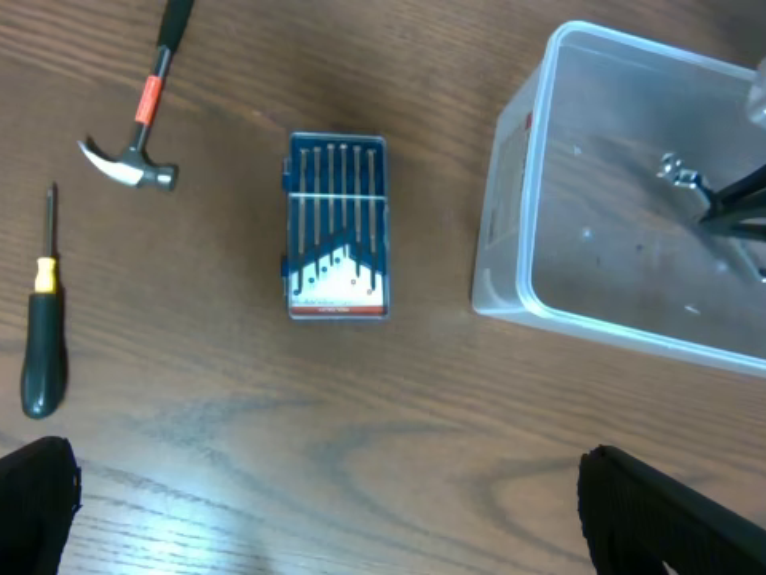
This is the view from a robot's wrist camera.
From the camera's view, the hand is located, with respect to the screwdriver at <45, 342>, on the right.
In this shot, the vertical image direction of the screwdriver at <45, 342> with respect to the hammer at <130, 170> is down.
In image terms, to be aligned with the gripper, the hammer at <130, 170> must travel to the right.
